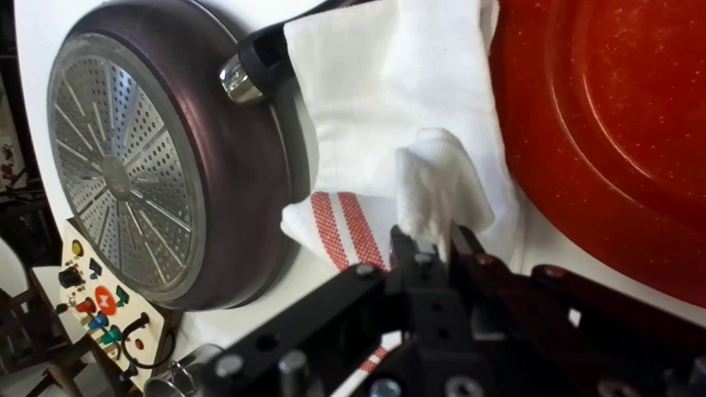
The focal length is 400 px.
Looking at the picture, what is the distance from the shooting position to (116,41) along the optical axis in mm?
299

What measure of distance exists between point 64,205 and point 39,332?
1.444 metres

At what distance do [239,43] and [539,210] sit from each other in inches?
8.56

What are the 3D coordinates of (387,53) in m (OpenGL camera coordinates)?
(0.021, 0.091, -0.251)

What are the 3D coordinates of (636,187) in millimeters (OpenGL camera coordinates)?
(145, 6, -207)

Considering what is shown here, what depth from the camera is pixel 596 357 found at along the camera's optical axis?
8.1 centimetres

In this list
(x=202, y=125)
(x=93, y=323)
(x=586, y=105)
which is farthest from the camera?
(x=93, y=323)

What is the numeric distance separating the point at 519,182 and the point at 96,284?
0.512 metres

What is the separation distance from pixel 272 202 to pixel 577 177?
8.22 inches

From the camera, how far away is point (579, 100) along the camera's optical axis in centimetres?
21.0

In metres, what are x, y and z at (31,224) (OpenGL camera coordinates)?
(-1.574, -0.127, -1.979)

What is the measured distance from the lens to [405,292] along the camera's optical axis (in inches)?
4.52

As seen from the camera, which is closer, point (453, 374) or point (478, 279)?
point (453, 374)

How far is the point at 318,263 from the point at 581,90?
0.762ft

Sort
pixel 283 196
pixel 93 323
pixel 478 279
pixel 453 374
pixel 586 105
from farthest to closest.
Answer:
pixel 93 323 → pixel 283 196 → pixel 586 105 → pixel 478 279 → pixel 453 374

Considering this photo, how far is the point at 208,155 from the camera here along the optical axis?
0.288 m

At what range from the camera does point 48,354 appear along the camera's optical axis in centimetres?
163.1

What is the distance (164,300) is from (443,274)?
12.80 inches

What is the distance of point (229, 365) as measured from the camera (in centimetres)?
8.4

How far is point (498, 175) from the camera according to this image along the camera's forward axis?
0.228 m

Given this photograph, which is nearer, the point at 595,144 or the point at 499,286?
the point at 499,286

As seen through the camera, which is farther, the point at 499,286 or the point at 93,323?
the point at 93,323

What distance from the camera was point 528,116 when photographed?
21.8cm
